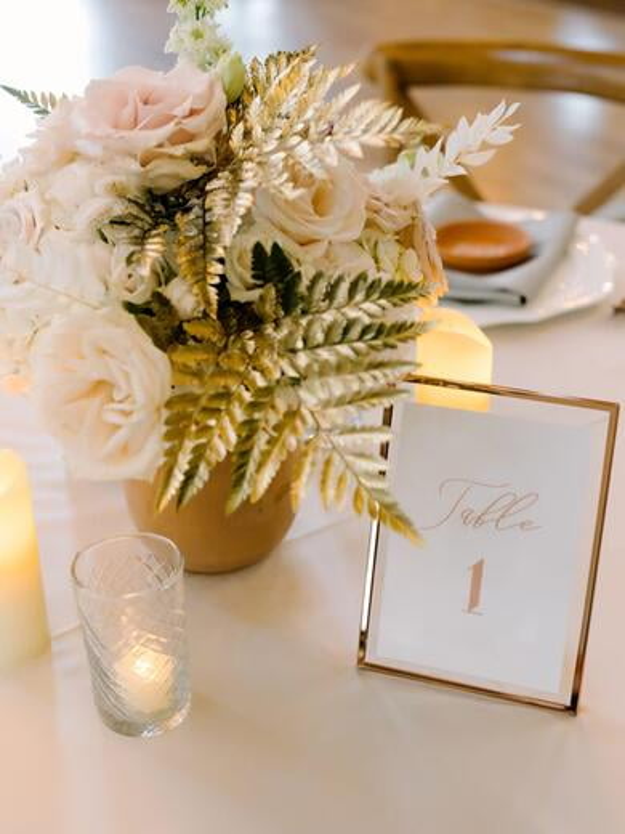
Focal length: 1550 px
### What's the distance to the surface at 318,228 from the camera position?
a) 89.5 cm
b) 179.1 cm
a

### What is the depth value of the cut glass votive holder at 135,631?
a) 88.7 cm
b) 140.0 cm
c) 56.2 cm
a

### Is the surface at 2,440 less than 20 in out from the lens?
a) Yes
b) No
b

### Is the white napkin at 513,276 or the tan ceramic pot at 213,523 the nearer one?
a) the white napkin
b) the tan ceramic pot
b

